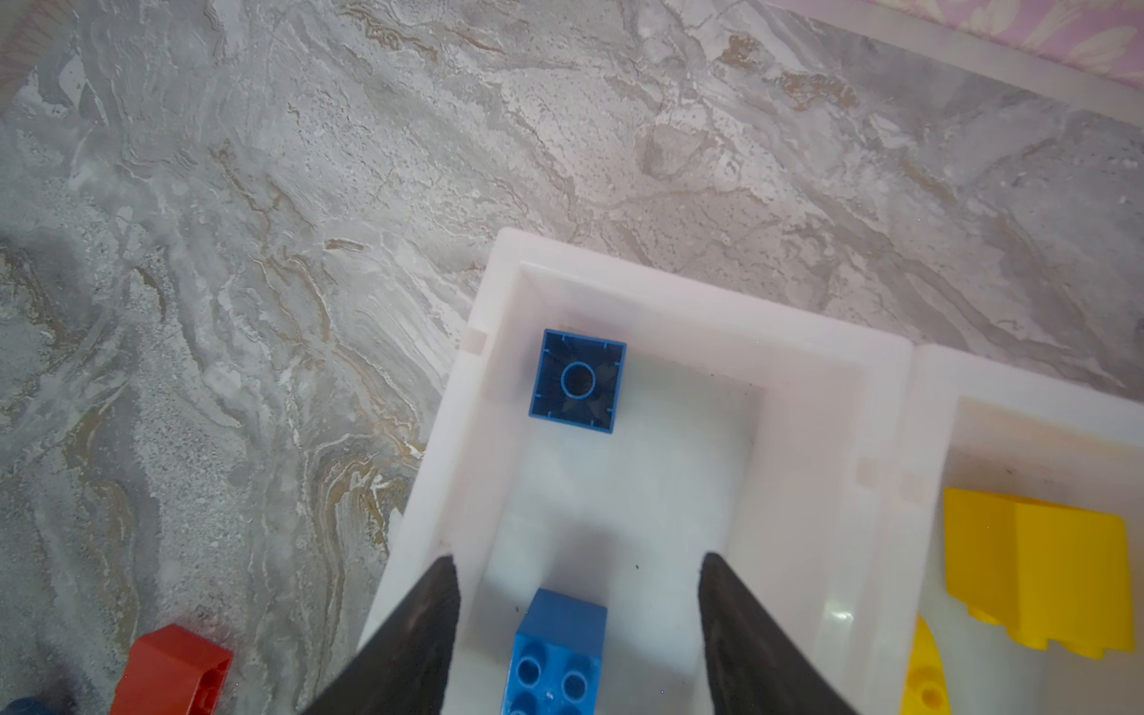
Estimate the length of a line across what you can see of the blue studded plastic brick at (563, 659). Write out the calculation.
True span ≈ 3.2 cm
Endpoints: (512, 650), (602, 666)
Span in the image = √((602 − 512)² + (666 − 650)²) = 91 px
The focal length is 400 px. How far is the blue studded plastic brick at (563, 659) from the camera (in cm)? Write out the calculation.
Depth = focal length × true span / span in the image = 400 × 3.2 / 91 = 14.1 cm
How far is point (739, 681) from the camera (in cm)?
7.3
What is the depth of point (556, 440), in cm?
19.0
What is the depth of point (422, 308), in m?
0.210
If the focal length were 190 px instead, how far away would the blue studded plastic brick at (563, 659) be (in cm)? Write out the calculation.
Depth = focal length × true span / span in the image = 190 × 3.2 / 91 = 6.7 cm
